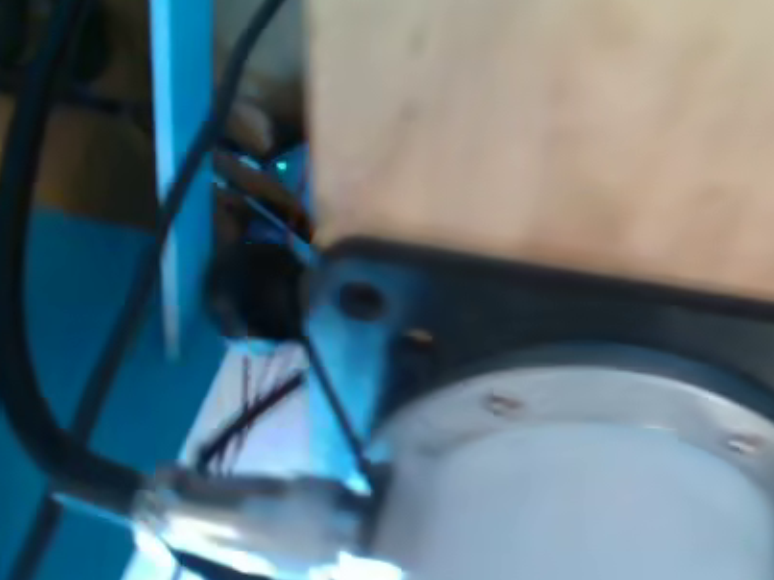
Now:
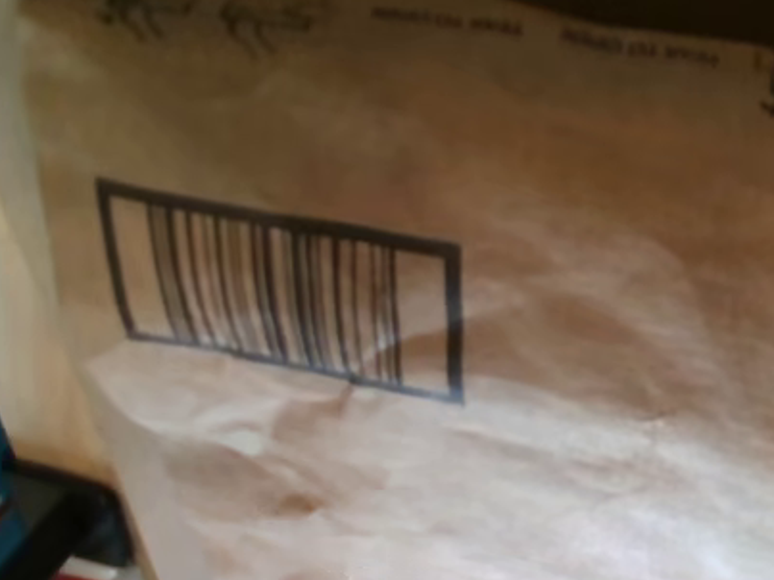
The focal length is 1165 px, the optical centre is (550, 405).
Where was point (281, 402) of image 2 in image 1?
out of view
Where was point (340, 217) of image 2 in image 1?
out of view
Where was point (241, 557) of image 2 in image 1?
out of view
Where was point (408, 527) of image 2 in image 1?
out of view
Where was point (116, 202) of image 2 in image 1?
out of view
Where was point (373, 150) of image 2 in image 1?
out of view
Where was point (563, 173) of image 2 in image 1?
out of view
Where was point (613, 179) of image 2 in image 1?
out of view
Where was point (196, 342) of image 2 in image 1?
out of view
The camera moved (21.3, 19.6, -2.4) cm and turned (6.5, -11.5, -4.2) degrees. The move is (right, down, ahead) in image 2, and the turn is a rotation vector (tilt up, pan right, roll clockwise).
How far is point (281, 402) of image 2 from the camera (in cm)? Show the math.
Match in image 1: out of view, so can't triangulate
Estimated depth ≈ 25.4 cm
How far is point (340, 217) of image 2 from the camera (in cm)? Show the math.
Match in image 1: out of view, so can't triangulate
Estimated depth ≈ 21.4 cm
